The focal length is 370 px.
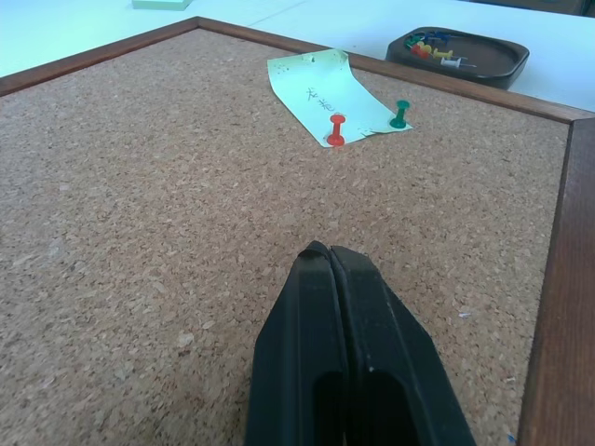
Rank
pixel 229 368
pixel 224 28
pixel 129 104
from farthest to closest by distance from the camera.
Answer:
pixel 224 28
pixel 129 104
pixel 229 368

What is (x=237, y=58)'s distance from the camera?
242mm

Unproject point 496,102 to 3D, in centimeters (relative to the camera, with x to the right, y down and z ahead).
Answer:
(11.2, -6.8, 20.3)

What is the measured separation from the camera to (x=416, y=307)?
0.11 m

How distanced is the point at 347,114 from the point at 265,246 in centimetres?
9.9

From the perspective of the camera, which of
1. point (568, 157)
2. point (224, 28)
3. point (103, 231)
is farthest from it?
point (224, 28)

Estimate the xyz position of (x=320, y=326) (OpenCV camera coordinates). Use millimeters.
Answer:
(4, 19, 67)

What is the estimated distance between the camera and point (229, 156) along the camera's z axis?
0.16 metres

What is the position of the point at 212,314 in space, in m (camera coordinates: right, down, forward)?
(-0.023, 0.025, 0.102)

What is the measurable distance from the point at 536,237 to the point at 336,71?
0.15 meters

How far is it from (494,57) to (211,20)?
0.22 metres

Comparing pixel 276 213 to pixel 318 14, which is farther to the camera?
pixel 318 14

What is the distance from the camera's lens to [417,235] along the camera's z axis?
0.417ft

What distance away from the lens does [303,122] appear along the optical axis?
0.18m

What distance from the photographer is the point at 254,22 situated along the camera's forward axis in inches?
13.67

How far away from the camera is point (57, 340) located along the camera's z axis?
0.10 meters

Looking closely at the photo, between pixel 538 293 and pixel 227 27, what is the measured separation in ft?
0.90

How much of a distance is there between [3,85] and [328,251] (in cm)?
21.3

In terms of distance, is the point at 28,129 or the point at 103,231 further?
the point at 28,129

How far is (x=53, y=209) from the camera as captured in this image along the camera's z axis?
0.13 m

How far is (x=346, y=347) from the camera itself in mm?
64

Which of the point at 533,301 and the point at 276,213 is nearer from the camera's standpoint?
the point at 533,301
